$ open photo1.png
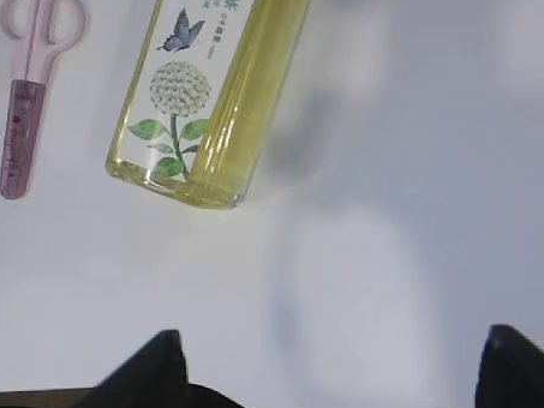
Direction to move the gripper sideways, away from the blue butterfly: right.
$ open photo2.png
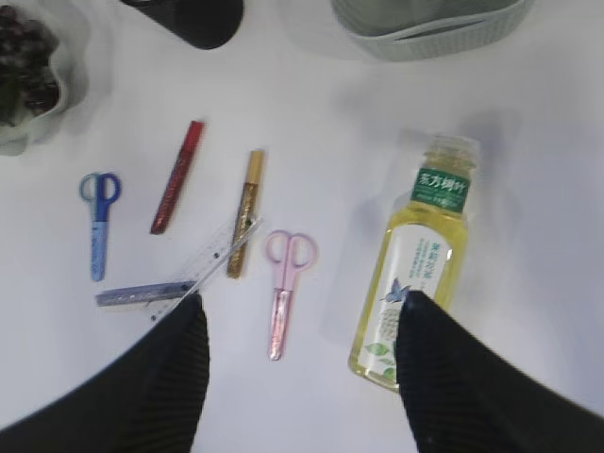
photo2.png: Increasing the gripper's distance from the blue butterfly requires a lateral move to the left.
